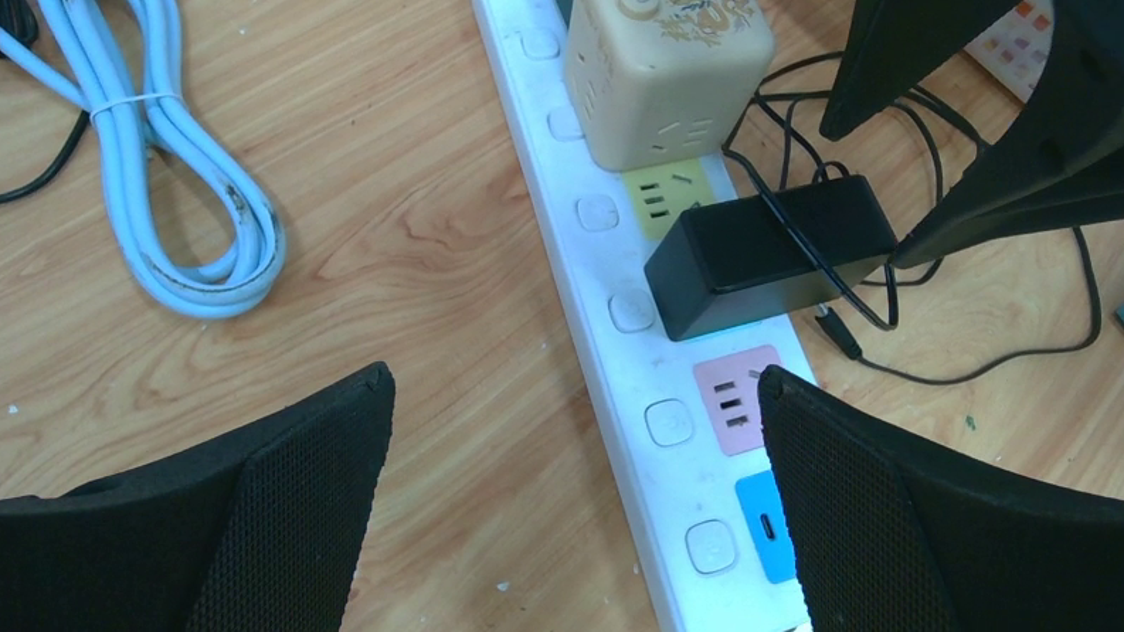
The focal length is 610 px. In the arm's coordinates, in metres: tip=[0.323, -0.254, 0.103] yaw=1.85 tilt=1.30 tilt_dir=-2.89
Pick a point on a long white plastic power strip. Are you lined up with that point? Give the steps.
Long white plastic power strip: at (696, 486)
Where the gripper would land if lowered vertically: (551, 445)
Gap right in the image ≈ 0.047 m
Gap up in the image ≈ -0.018 m
Image right, in the arm's axes = (cos(yaw), sin(yaw)) = (cos(1.85), sin(1.85)) = (-0.276, 0.961)
Image up, in the arm's axes = (-sin(yaw), cos(yaw)) = (-0.961, -0.276)
Move = gap right * image right + gap up * image up = 0.047 * (-0.276, 0.961) + (-0.018) * (-0.961, -0.276) = (0.004, 0.050) m
New position = tip + move = (0.323, -0.254) + (0.004, 0.050) = (0.327, -0.204) m
Length of the move = sqrt(0.004^2 + 0.050^2) = 0.050 m
Lined up (within 0.02 m)? 0.050 >= 0.02, so no
